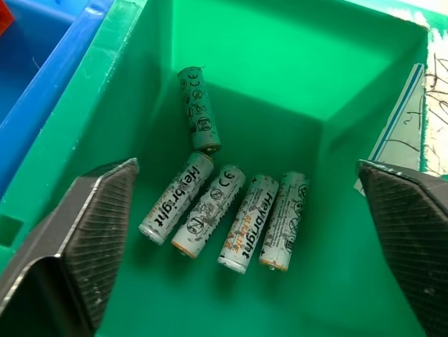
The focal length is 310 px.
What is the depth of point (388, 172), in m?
0.085
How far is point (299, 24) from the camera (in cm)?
15.6
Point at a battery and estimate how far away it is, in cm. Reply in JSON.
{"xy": [240, 244], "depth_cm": 16.7}
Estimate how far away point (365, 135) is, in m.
0.162
